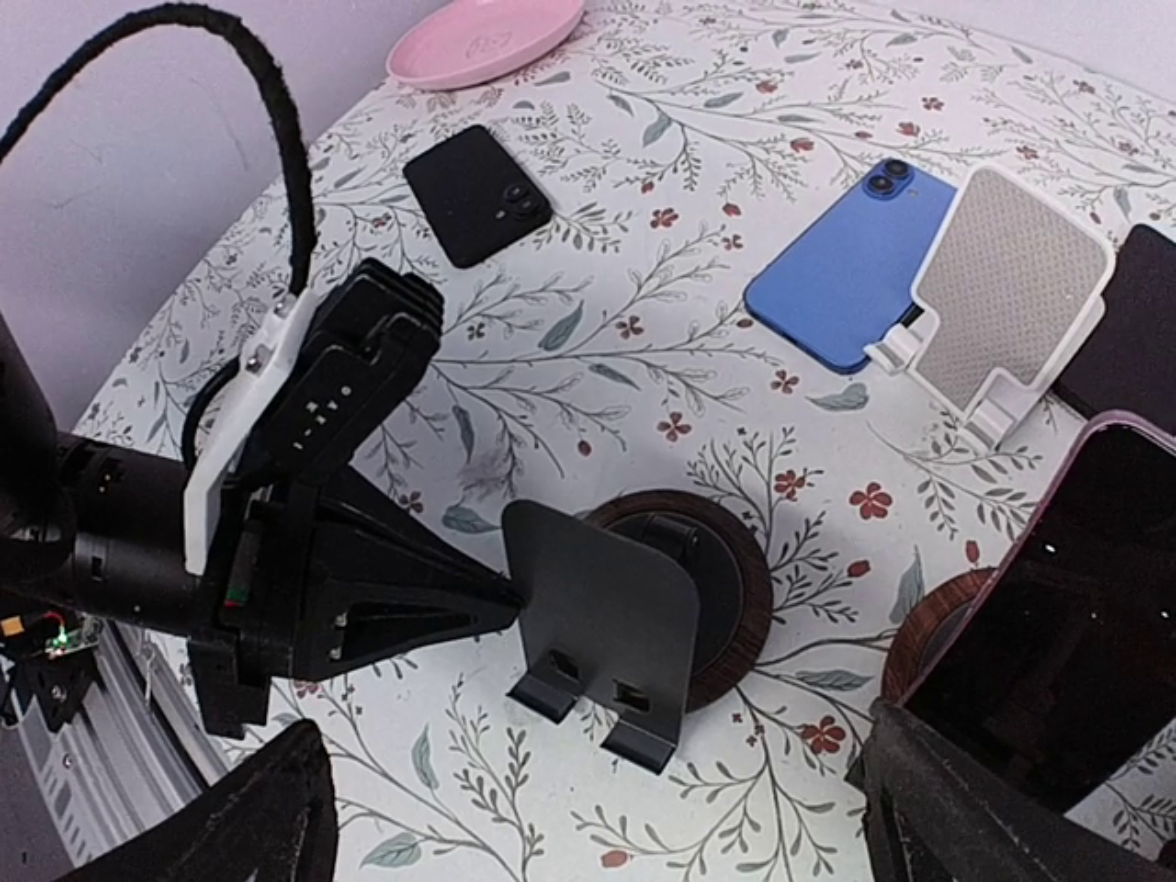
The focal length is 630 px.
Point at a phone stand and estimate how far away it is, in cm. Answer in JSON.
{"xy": [647, 596], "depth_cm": 17.8}
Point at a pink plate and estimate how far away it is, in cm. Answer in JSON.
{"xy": [471, 41], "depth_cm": 52.5}
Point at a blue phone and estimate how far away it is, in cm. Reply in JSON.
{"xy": [835, 289], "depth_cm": 28.3}
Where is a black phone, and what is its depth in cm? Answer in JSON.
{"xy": [480, 201], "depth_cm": 38.1}
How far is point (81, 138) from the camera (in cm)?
38.8
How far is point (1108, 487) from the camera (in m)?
0.11
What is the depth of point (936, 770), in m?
0.07
